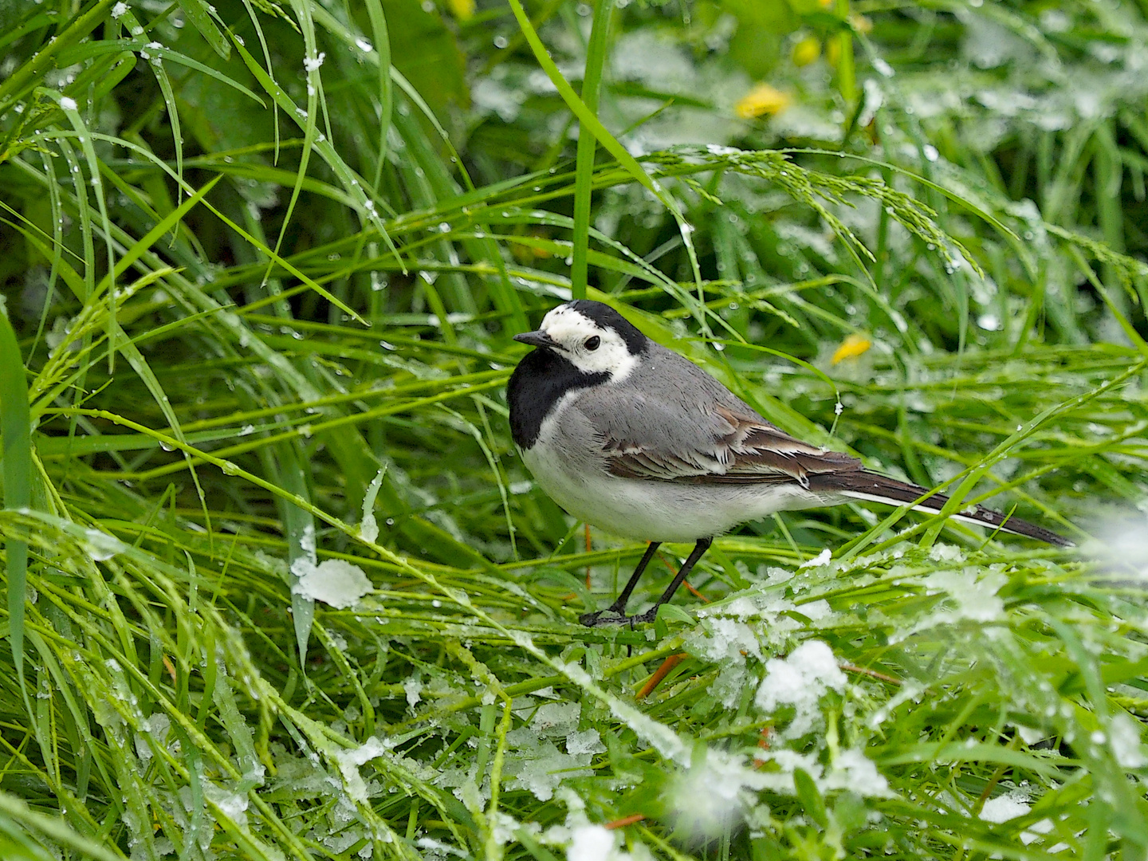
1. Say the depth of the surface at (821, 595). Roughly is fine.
41 cm.
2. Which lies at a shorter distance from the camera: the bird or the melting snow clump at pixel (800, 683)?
The melting snow clump.
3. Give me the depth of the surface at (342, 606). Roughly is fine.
46 cm.
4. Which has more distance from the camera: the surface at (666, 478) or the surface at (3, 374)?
The surface at (666, 478).
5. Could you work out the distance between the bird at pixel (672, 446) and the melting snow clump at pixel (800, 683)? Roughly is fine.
12 cm.
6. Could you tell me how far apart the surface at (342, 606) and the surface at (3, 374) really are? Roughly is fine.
13 cm.
